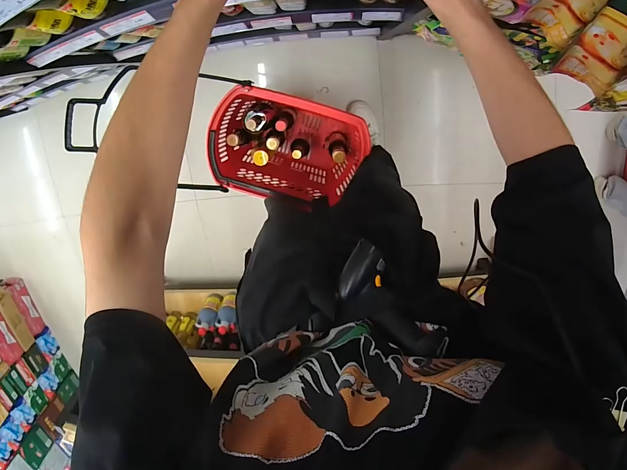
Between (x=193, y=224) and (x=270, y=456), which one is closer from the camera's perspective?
(x=270, y=456)

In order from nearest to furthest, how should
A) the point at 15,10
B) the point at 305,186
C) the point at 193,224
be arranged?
the point at 15,10
the point at 305,186
the point at 193,224

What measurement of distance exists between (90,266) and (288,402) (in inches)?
7.17

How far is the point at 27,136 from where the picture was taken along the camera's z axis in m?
2.93

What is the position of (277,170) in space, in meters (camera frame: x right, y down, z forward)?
(-0.118, -0.215, 1.163)

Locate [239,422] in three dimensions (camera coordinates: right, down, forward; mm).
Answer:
(-54, 143, 238)

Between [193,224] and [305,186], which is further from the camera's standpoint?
[193,224]

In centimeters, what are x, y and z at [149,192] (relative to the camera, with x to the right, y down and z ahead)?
(-12.6, -3.4, 25.1)

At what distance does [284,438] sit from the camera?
220 millimetres

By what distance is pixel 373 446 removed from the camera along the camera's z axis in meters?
0.20

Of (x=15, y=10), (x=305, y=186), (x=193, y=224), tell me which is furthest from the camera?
(x=193, y=224)

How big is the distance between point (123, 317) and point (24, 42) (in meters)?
0.54

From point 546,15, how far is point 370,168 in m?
0.60

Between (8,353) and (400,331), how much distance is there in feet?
6.92

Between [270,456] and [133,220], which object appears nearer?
[270,456]

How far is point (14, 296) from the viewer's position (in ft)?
4.72

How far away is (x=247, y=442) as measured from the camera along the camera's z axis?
0.685 feet

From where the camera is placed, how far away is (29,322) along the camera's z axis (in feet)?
4.86

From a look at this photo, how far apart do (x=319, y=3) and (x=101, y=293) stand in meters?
0.72

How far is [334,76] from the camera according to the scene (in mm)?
1181

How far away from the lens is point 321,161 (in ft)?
4.11

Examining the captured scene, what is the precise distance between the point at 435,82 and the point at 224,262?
117.2cm

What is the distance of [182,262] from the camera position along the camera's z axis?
5.085ft
